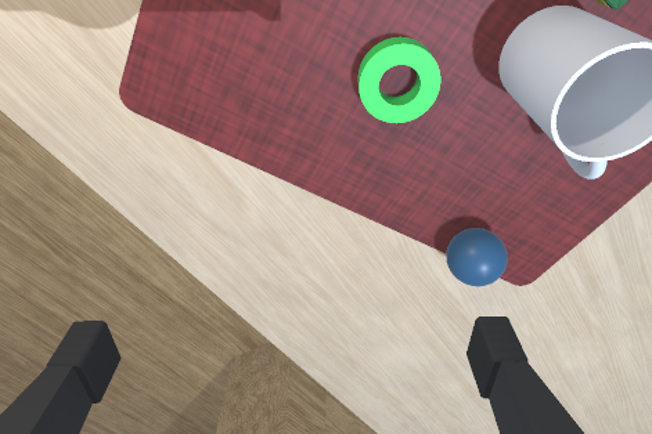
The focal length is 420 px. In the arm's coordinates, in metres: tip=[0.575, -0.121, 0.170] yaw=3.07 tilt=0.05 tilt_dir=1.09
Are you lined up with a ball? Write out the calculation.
Ball: pixel (476, 257)
Where the gripper would land: (318, 62)
Offset right in the picture ≈ 0.144 m
Offset up in the picture ≈ -0.162 m
Picture right, in the arm's axes = (cos(yaw), sin(yaw)) = (cos(3.07), sin(3.07)) = (-0.997, 0.072)
Picture up, in the arm's axes = (-sin(yaw), cos(yaw)) = (-0.072, -0.997)
Move = offset right × picture right + offset up × picture up = 0.144 × (-0.997, 0.072) + (-0.162) × (-0.072, -0.997) = (-0.132, 0.172) m
Goal = tip + move = (0.575, -0.121) + (-0.132, 0.172) = (0.443, 0.051) m
Distance to move = √((-0.132)² + 0.172²) = 0.217 m
Lined up (within 0.02 m)? 0.217 ≥ 0.02, so no
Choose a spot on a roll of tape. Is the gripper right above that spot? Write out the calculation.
Roll of tape: pixel (411, 98)
Where the gripper would land: (318, 62)
Offset right in the picture ≈ 0.074 m
Offset up in the picture ≈ -0.024 m
Picture right, in the arm's axes = (cos(yaw), sin(yaw)) = (cos(3.07), sin(3.07)) = (-0.997, 0.072)
Picture up, in the arm's axes = (-sin(yaw), cos(yaw)) = (-0.072, -0.997)
Move = offset right × picture right + offset up × picture up = 0.074 × (-0.997, 0.072) + (-0.024) × (-0.072, -0.997) = (-0.072, 0.029) m
Goal = tip + move = (0.575, -0.121) + (-0.072, 0.029) = (0.503, -0.092) m
Distance to move = √((-0.072)² + 0.029²) = 0.078 m
Lined up (within 0.02 m)? 0.078 ≥ 0.02, so no
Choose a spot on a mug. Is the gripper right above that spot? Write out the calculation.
Mug: pixel (601, 96)
Where the gripper would land: (318, 62)
Offset right in the picture ≈ 0.207 m
Offset up in the picture ≈ -0.013 m
Picture right, in the arm's axes = (cos(yaw), sin(yaw)) = (cos(3.07), sin(3.07)) = (-0.997, 0.072)
Picture up, in the arm's axes = (-sin(yaw), cos(yaw)) = (-0.072, -0.997)
Move = offset right × picture right + offset up × picture up = 0.207 × (-0.997, 0.072) + (-0.013) × (-0.072, -0.997) = (-0.205, 0.028) m
Goal = tip + move = (0.575, -0.121) + (-0.205, 0.028) = (0.370, -0.093) m
Distance to move = √((-0.205)² + 0.028²) = 0.207 m
Lined up (within 0.02 m)? 0.207 ≥ 0.02, so no
